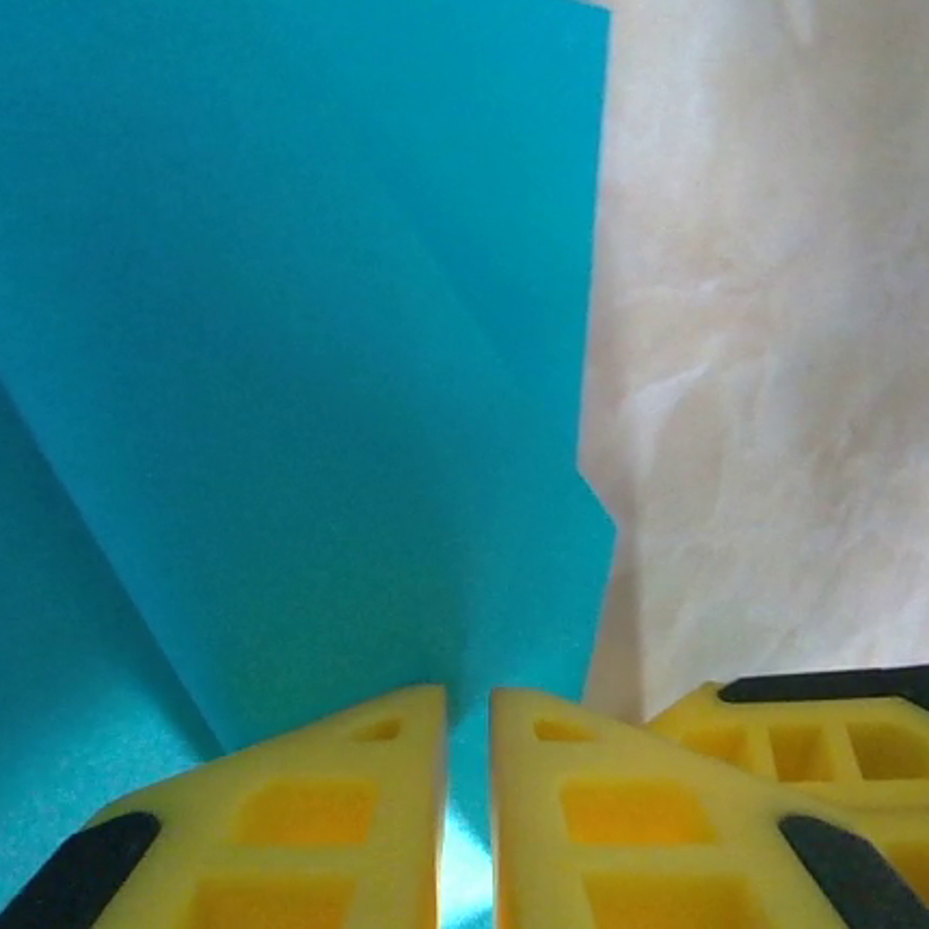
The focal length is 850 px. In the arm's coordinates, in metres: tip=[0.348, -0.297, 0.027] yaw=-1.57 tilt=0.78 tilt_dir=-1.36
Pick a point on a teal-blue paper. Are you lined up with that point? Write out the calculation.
Teal-blue paper: pixel (405, 469)
Spot straight below the gripper: (415, 692)
Offset right in the image ≈ -0.003 m
Offset up in the image ≈ 0.030 m
Image right, in the arm's axes = (cos(yaw), sin(yaw)) = (cos(-1.57), sin(-1.57)) = (0.001, -1.000)
Image up, in the arm's axes = (-sin(yaw), cos(yaw)) = (1.000, 0.001)
Move = offset right · image right + offset up · image up = -0.003 · (0.001, -1.000) + 0.030 · (1.000, 0.001) = (0.030, 0.003) m
Goal = tip + move = (0.348, -0.297) + (0.030, 0.003) = (0.378, -0.294) m
Length of the move = √(0.030² + 0.003²) = 0.030 m
Lined up (within 0.02 m)? 0.030 ≥ 0.02, so no
